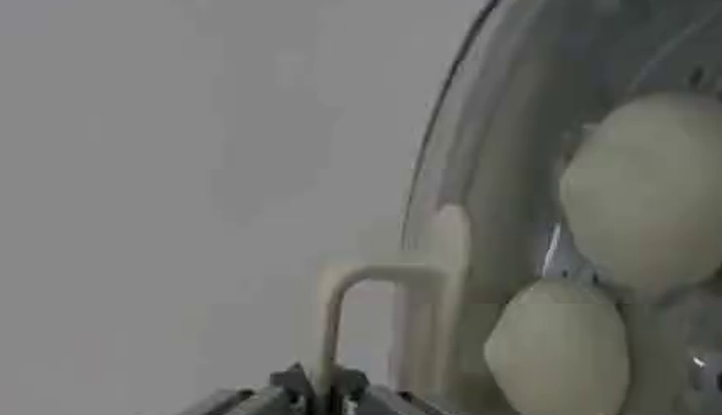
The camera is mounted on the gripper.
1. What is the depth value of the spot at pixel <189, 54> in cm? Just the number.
49.6
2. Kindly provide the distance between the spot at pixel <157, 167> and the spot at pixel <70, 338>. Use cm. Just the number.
18.8
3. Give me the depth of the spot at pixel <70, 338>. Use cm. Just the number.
50.1
